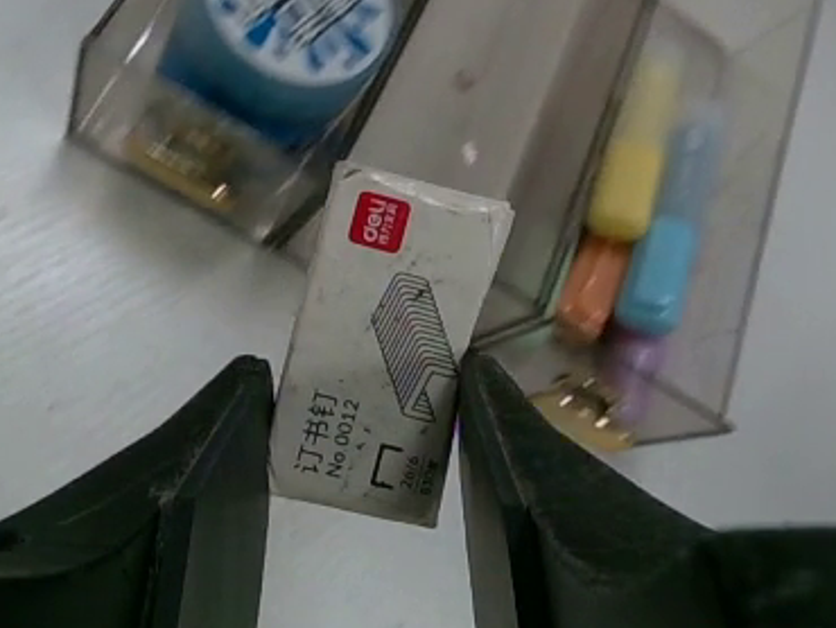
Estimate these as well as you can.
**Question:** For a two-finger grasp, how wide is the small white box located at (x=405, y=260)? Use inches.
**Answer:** 1.0

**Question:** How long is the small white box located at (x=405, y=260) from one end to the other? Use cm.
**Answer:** 5.3

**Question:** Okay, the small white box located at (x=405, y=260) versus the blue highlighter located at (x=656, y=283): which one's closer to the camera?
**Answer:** small white box

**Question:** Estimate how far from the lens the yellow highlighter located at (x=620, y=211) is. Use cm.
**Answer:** 34.3

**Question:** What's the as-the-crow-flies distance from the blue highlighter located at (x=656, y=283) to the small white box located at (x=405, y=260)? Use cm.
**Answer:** 22.0

